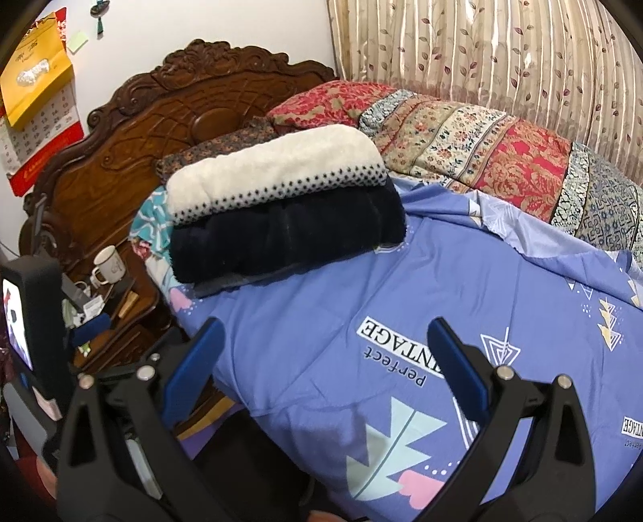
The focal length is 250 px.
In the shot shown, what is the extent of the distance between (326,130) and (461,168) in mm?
381

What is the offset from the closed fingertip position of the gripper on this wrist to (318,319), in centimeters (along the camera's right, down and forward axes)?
(-1.3, 7.2, 26.5)

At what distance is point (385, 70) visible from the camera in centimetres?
111.8

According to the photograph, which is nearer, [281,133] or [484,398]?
[484,398]

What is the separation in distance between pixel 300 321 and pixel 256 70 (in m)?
1.10

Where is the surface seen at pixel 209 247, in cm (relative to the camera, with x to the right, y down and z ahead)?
(-20.8, -1.0, 40.7)

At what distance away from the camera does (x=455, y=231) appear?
52.3 centimetres

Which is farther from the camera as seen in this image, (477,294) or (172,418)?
(477,294)

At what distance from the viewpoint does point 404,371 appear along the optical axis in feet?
1.03

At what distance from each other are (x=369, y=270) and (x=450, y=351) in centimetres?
37.9

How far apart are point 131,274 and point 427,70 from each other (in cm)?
158.8

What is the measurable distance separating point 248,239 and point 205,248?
0.08 metres

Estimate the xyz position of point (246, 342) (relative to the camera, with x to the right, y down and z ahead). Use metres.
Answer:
(-0.132, 0.147, 0.378)

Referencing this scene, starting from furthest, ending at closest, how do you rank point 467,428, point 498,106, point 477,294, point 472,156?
point 498,106 → point 472,156 → point 477,294 → point 467,428

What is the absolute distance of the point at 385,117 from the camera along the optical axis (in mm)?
736

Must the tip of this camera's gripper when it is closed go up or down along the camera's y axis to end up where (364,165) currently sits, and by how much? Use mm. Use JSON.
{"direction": "up", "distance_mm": 201}

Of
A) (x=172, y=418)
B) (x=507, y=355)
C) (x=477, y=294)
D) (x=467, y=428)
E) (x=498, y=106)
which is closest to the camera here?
(x=172, y=418)

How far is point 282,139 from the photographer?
1.581 feet

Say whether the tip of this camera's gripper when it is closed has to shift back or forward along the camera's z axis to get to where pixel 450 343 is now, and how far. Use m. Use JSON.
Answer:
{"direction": "back", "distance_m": 0.039}

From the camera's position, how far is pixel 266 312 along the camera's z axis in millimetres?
426

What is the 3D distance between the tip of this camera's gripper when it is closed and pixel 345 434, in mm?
233

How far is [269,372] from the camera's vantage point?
1.072ft

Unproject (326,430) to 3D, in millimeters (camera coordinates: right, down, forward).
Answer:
(1, 227, 259)

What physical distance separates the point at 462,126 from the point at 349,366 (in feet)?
2.35

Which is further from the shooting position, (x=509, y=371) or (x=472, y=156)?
(x=472, y=156)

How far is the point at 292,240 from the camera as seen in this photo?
0.44 metres

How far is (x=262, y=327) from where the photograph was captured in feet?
1.30
